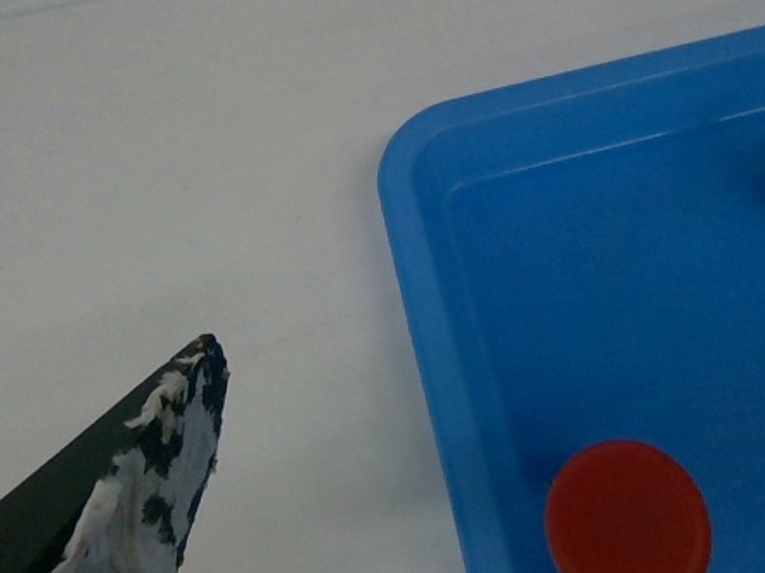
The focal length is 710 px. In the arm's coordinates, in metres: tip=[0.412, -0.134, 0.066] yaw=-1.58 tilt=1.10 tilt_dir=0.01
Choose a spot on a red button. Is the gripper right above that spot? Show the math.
Red button: at (627, 523)
Going straight down, the gripper lands at: (516, 515)
Gap right in the picture: about 0.024 m
Gap up in the picture: about -0.011 m
Picture right, in the arm's axes = (cos(yaw), sin(yaw)) = (cos(-1.58), sin(-1.58)) = (-0.009, -1.000)
Picture up, in the arm's axes = (-sin(yaw), cos(yaw)) = (1.000, -0.009)
Move = gap right * picture right + gap up * picture up = 0.024 * (-0.009, -1.000) + (-0.011) * (1.000, -0.009) = (-0.011, -0.024) m
New position = tip + move = (0.412, -0.134) + (-0.011, -0.024) = (0.401, -0.158) m
Length of the move = sqrt((-0.011)^2 + (-0.024)^2) = 0.026 m
Lined up (within 0.02 m)? 0.026 >= 0.02, so no
